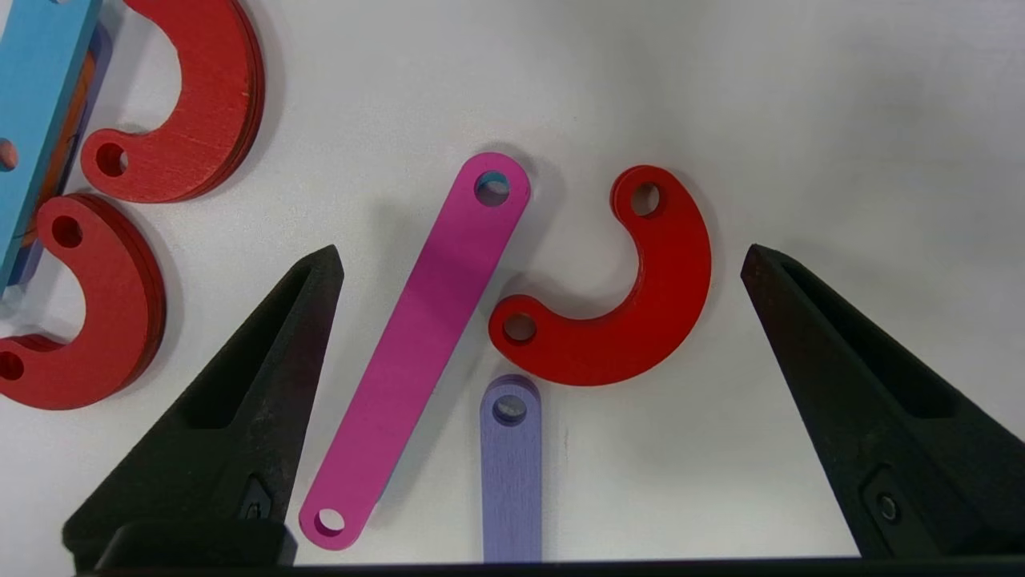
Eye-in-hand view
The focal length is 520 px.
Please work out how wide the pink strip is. roughly 0.020 m
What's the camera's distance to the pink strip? It's about 0.141 m away.
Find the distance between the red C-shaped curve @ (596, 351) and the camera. It's roughly 0.148 m from the lens.
